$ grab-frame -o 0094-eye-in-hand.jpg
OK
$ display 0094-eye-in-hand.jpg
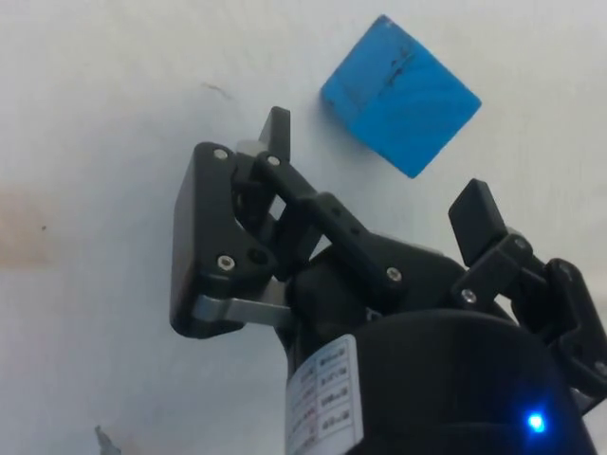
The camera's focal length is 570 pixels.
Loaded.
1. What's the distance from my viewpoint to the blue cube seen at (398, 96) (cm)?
25.9 cm
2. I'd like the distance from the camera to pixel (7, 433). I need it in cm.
38.9 cm
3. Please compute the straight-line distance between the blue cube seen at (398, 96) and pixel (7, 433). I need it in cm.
33.7 cm
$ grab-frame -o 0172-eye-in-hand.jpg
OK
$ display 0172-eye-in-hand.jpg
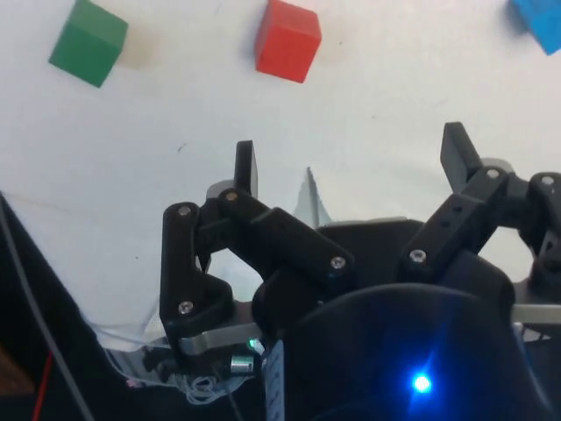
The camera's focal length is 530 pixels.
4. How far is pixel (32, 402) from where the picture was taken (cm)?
114.6 cm
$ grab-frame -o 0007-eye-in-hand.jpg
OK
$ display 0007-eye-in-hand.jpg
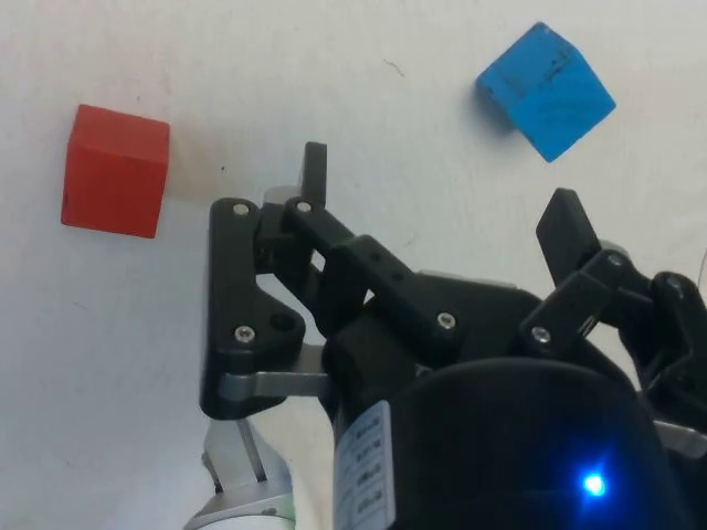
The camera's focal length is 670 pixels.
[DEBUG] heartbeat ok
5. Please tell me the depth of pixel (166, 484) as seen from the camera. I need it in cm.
57.9 cm
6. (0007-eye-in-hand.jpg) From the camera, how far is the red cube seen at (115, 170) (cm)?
35.0 cm
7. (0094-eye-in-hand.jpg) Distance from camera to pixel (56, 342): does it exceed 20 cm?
yes
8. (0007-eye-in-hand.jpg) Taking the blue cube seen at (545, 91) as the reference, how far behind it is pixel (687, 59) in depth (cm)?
6.5 cm
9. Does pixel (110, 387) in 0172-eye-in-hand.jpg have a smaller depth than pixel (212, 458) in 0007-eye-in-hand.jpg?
no
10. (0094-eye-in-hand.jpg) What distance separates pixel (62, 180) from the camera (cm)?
30.0 cm
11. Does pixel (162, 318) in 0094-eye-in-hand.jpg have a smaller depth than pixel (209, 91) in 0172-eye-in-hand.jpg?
yes
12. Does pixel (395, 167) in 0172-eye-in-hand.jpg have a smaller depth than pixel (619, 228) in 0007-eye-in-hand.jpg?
no
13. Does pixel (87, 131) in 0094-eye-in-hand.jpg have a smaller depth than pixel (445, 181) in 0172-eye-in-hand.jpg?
yes
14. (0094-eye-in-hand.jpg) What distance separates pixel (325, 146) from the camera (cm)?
32.3 cm
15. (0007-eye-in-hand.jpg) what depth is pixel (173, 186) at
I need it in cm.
41.6 cm
